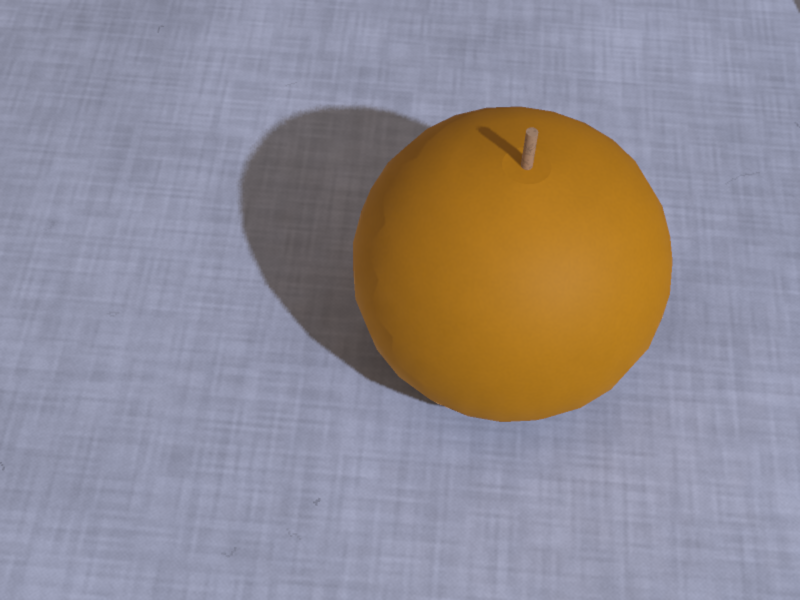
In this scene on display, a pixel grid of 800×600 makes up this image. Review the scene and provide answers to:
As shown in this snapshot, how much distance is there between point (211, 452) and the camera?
0.32 m

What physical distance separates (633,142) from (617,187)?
0.10 m

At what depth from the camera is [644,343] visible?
0.985 feet

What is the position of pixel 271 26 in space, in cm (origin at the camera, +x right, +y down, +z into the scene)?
(-3.8, -8.2, 40.7)

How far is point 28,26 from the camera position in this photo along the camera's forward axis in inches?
15.89

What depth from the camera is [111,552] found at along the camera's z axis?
304mm

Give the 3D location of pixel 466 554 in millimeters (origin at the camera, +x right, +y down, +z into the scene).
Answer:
(15, 57, 307)

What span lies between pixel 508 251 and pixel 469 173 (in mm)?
20

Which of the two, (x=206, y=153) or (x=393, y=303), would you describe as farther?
(x=206, y=153)

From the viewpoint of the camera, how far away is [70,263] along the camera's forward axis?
352 millimetres

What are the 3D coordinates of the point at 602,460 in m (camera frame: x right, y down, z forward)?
(0.048, 0.038, 0.322)

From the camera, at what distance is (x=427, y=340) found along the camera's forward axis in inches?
11.35

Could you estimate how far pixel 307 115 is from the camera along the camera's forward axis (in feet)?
1.27

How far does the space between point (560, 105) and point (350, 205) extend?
7.1 centimetres

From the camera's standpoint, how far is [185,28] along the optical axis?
405 millimetres

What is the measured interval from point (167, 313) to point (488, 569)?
0.10 m

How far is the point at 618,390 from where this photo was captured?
0.33m

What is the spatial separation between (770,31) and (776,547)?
0.571ft

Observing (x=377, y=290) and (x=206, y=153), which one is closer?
(x=377, y=290)

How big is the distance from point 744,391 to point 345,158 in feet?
0.41
